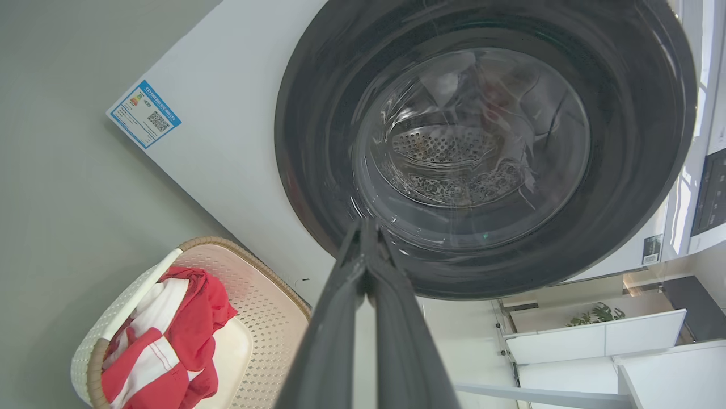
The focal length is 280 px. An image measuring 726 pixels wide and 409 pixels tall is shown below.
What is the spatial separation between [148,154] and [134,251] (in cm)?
17.1

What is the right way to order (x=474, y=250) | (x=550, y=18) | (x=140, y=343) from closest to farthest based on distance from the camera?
(x=550, y=18), (x=140, y=343), (x=474, y=250)

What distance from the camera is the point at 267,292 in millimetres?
476

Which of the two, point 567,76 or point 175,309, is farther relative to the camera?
point 175,309

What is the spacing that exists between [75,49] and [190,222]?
1.104 feet

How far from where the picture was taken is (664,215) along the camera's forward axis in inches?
14.45

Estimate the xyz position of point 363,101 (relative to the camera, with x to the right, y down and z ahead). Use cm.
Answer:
(-0.1, -14.6, 34.6)

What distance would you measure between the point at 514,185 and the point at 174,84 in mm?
519

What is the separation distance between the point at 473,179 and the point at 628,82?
0.21 m

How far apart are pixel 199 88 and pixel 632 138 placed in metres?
0.54

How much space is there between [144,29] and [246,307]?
0.61m

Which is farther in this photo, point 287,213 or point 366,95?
point 287,213

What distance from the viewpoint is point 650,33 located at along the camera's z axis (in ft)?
0.75

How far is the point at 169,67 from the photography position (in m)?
0.37

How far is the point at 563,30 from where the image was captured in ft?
0.82

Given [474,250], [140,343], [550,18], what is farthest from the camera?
[474,250]

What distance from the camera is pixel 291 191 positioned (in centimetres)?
41.2

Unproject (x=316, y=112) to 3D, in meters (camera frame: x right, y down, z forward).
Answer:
(-0.061, -0.132, 0.348)

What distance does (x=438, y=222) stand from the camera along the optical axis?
0.49m

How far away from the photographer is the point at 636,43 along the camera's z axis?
23.7cm

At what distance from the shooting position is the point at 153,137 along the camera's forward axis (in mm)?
443

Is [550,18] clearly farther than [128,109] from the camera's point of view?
No

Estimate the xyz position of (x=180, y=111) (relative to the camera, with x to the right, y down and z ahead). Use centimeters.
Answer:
(-27.9, -15.9, 40.7)
